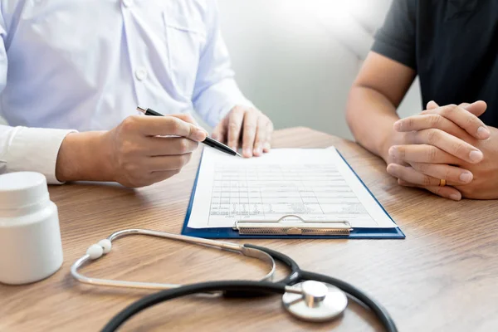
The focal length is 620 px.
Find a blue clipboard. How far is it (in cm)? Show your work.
Location: (236, 235)
Endpoints: (183, 223), (404, 235)
Span in the image = √((404 − 183)² + (235 − 223)²) = 221 px
True span ≈ 21.7 cm
Depth = focal length × true span ÷ span in the image = 620 × 21.7 ÷ 221 = 60.9 cm
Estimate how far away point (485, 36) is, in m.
0.93
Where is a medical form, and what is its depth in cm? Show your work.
Location: (282, 189)
Endpoints: (196, 186), (373, 197)
Span in the image = √((373 − 196)² + (197 − 186)²) = 177 px
True span ≈ 20.2 cm
Depth = focal length × true span ÷ span in the image = 620 × 20.2 ÷ 177 = 70.8 cm
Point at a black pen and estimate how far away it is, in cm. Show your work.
Location: (205, 141)
Endpoints: (138, 106), (241, 156)
Span in the image = √((241 − 138)² + (156 − 106)²) = 114 px
True span ≈ 13.7 cm
Depth = focal length × true span ÷ span in the image = 620 × 13.7 ÷ 114 = 74.5 cm
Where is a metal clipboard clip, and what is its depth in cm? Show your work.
Location: (293, 227)
Endpoints: (233, 227), (352, 229)
Span in the image = √((352 − 233)² + (229 − 227)²) = 119 px
True span ≈ 11.6 cm
Depth = focal length × true span ÷ span in the image = 620 × 11.6 ÷ 119 = 60.4 cm
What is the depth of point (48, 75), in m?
0.85
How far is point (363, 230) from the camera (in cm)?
62.1
